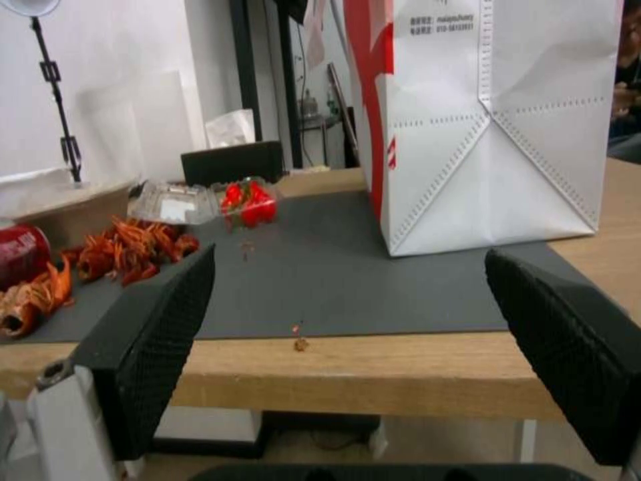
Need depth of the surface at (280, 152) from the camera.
0.827 m

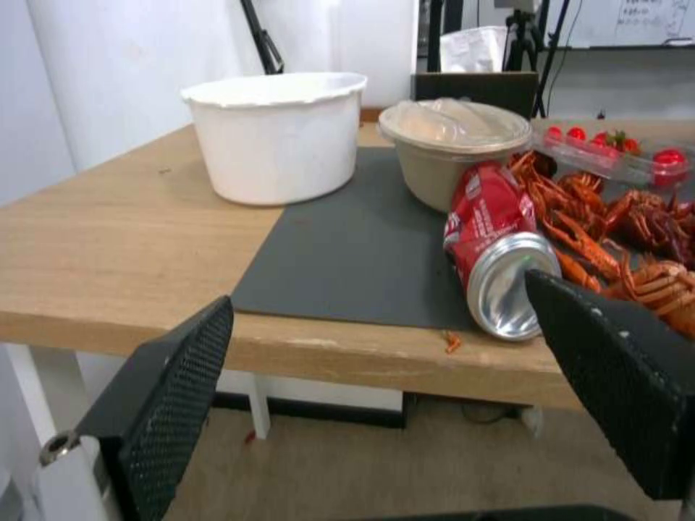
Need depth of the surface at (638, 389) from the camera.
0.072 m

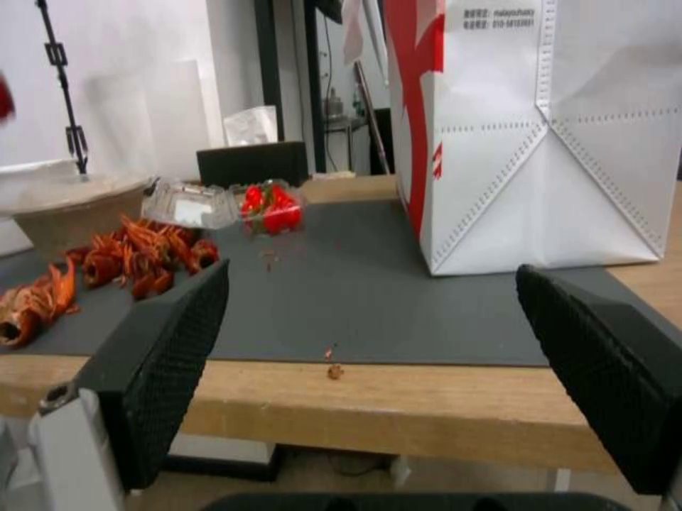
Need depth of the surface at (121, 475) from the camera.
0.071 m

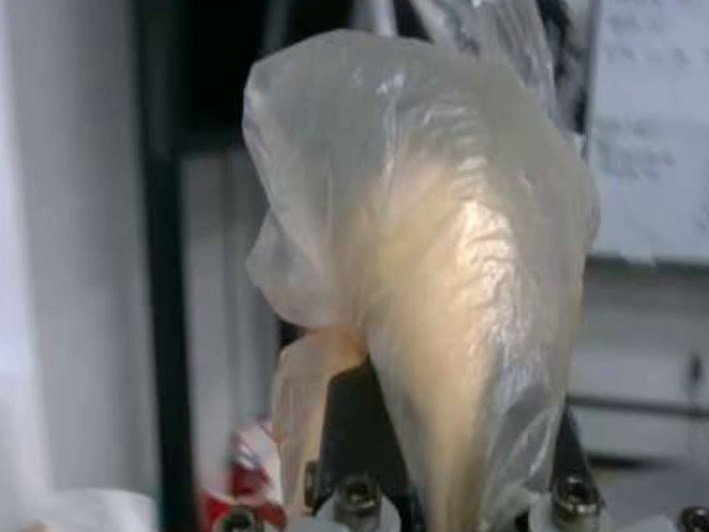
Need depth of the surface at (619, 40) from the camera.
2.074 m

